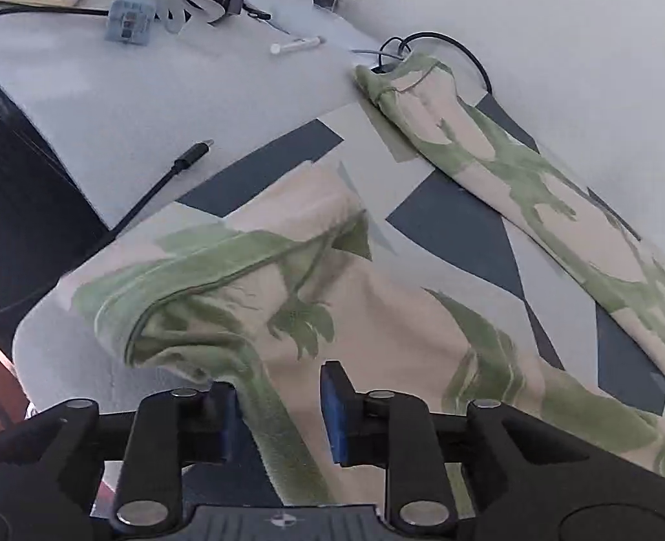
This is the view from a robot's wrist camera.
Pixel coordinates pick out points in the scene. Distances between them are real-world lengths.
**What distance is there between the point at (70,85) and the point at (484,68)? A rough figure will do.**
Approximately 51 cm.

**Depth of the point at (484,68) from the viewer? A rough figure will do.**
56 cm or so.

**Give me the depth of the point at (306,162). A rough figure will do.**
Its depth is about 26 cm.

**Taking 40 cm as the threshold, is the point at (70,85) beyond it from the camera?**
nope

